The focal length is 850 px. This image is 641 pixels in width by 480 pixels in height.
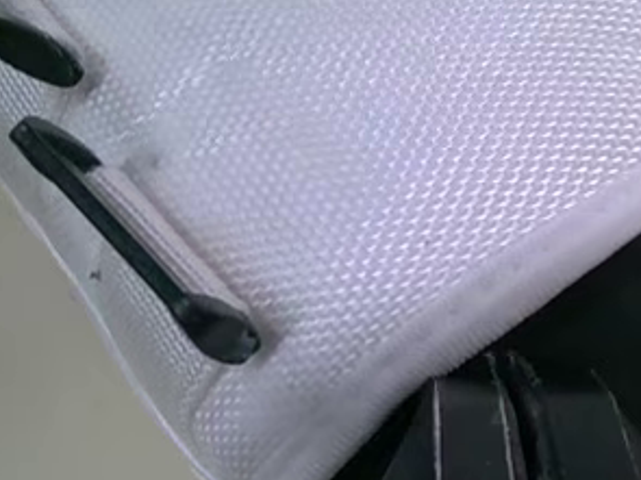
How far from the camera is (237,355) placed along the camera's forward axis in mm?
92

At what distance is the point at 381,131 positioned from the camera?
0.333ft

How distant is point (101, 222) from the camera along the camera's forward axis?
100 millimetres

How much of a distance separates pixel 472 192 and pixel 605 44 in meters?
0.028

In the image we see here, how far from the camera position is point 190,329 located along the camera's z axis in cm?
9.1

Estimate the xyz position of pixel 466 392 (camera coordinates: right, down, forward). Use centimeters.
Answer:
(1.5, 1.5, 8.5)

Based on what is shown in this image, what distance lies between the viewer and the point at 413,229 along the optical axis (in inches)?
3.73

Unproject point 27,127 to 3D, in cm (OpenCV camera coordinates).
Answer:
(-3.4, -1.3, 10.8)

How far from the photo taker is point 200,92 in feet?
0.356

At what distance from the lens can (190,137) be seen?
10.6cm

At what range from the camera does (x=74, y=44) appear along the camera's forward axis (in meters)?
0.117

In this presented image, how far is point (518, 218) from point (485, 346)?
15 millimetres

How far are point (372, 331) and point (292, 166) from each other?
2.3 centimetres

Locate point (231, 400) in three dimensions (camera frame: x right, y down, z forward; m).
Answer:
(-0.010, 0.018, 0.094)

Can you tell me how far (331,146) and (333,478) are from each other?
0.125ft

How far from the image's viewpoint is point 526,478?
7.0 centimetres
